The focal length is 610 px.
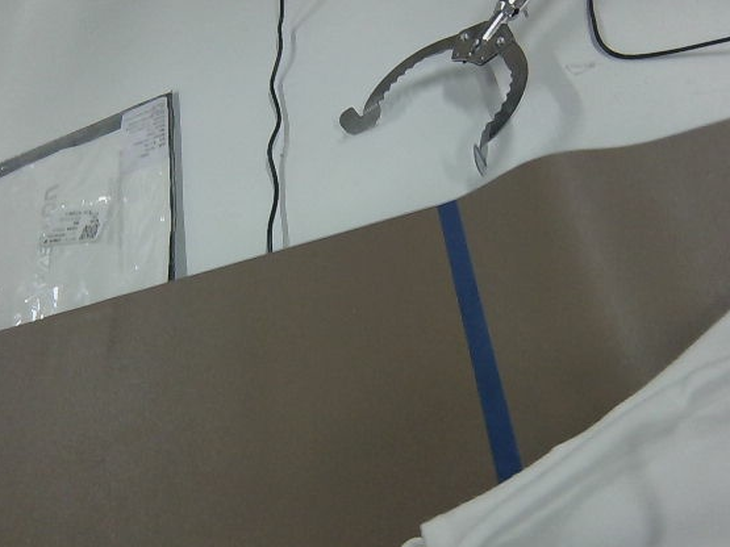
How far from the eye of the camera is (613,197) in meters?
0.28

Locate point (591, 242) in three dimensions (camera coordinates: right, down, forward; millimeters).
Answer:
(102, -14, 274)

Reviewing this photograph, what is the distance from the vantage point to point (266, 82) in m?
0.58

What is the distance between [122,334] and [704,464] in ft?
0.92

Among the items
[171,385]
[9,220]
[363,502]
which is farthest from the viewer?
[9,220]

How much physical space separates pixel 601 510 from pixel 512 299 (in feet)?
0.33

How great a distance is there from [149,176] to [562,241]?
406mm

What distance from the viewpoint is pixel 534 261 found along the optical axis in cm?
27.8

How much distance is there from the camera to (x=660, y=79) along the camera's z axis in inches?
17.45

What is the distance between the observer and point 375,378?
10.80 inches

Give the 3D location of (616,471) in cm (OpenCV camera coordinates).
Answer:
(8.5, 6.7, 20.4)

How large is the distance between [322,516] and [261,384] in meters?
0.07

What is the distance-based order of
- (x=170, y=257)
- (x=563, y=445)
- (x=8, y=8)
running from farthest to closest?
(x=8, y=8) → (x=170, y=257) → (x=563, y=445)

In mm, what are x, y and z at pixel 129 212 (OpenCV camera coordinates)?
(-206, -54, 541)

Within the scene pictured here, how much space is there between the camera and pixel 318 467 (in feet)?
0.86

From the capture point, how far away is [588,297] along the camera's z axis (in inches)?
10.30

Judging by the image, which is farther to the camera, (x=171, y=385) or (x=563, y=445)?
(x=171, y=385)

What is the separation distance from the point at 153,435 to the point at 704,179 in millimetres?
283

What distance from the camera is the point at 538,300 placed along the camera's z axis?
0.880ft

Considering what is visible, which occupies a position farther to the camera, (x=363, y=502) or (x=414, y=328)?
(x=414, y=328)

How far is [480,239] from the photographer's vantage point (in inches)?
11.54

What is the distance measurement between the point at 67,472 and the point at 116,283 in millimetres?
227

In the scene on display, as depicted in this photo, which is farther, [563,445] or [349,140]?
[349,140]
